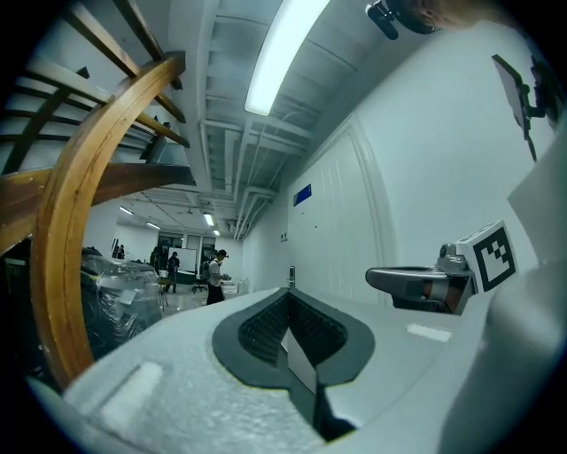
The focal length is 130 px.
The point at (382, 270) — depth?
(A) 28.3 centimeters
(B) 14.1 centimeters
(B) 14.1 centimeters

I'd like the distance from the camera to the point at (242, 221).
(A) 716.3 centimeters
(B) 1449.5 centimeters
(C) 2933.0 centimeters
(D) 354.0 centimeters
(D) 354.0 centimeters

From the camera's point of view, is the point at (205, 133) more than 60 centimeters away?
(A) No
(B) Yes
(B) Yes

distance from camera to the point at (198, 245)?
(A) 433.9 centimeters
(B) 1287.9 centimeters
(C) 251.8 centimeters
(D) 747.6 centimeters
(A) 433.9 centimeters

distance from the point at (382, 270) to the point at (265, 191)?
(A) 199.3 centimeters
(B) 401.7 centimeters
(A) 199.3 centimeters

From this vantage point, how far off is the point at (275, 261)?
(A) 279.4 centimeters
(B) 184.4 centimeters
(B) 184.4 centimeters

